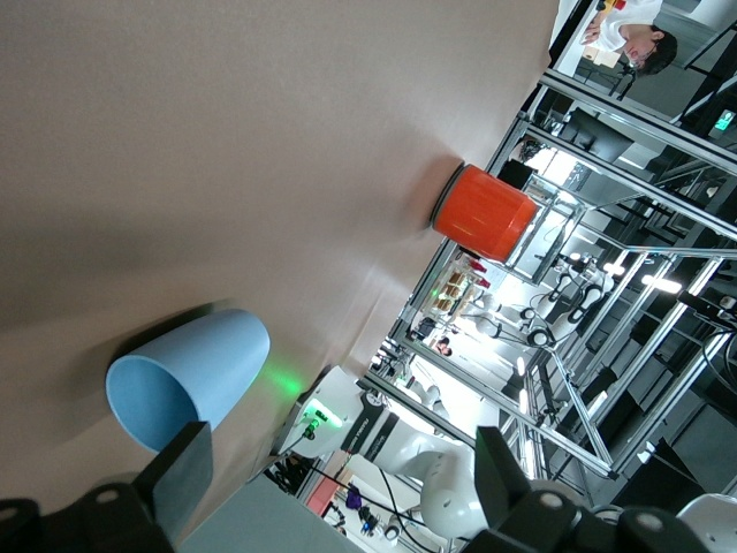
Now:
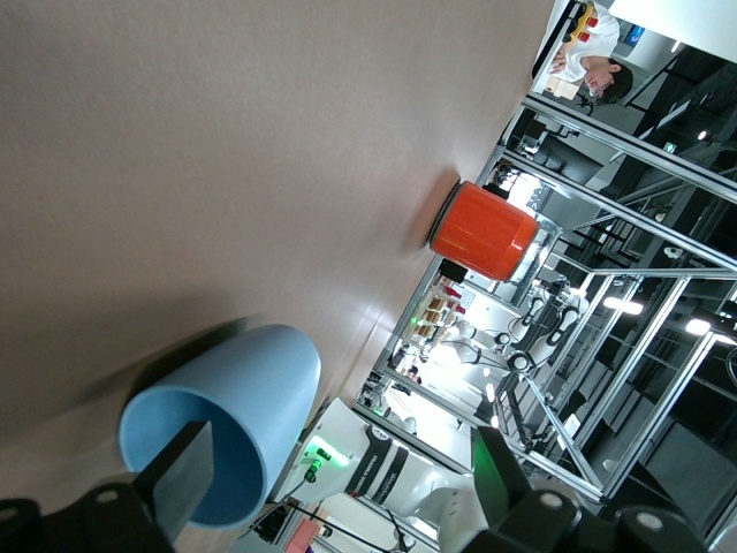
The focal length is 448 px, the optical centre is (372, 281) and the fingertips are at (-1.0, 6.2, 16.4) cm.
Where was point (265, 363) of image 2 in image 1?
[214, 341]
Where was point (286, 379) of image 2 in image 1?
[228, 355]
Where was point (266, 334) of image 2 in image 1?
[221, 317]
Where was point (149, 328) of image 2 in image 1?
[123, 313]
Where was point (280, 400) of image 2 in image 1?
[222, 370]
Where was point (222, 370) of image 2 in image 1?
[179, 345]
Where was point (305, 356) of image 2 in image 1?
[250, 336]
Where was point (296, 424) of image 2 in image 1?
[234, 391]
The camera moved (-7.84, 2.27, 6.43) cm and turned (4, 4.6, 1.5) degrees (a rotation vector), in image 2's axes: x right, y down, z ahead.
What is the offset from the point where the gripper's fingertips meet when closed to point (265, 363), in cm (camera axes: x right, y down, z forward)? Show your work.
In image 1: (214, 341)
Lens distortion: small
With the camera's turn undone = (214, 341) rotated by (-4, -4.6, -1.5) degrees = (172, 381)
Parallax in x = 172 - 265 = -93 px
Pixels from centre = 172 - 372 = -200 px
Depth = (focal length * move right - pixels from centre * move ahead) / parallax = (448 * (-7.84) - (-200) * 6.43) / (-93) = (-3512.32 - (-1286)) / (-93) = -2226.32 / (-93) = 23.9 cm
Right of the camera = (x - centre x) * depth / focal length = (265 - 372) * 23.9 / 448 = -5.7 cm
Down from the camera = (y - centre y) * depth / focal length = (363 - 281) * 23.9 / 448 = 4.4 cm
From the fingertips = (right, down, depth) - fingertips = (-5.7, 4.4, 23.9) - (-1.0, 6.2, 16.4) = (-4.7, -1.8, 7.5) cm
Is that point where the fingertips would close? no
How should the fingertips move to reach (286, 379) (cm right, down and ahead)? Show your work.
In image 1: (228, 355)
Lens distortion: small
With the camera's turn undone = (228, 355) rotated by (-4, -4.6, -1.5) degrees = (187, 395)
Parallax in x = 187 - 286 = -99 px
Pixels from centre = 187 - 372 = -185 px
Depth = (focal length * move right - pixels from centre * move ahead) / parallax = (448 * (-7.84) - (-185) * 6.43) / (-99) = (-3512.32 - (-1189.55)) / (-99) = -2322.77 / (-99) = 23.5 cm
Right of the camera = (x - centre x) * depth / focal length = (286 - 372) * 23.5 / 448 = -4.5 cm
Down from the camera = (y - centre y) * depth / focal length = (379 - 281) * 23.5 / 448 = 5.1 cm
From the fingertips = (right, down, depth) - fingertips = (-4.5, 5.1, 23.5) - (-1.0, 6.2, 16.4) = (-3.5, -1.1, 7.1) cm
Is that point where the fingertips would close? no
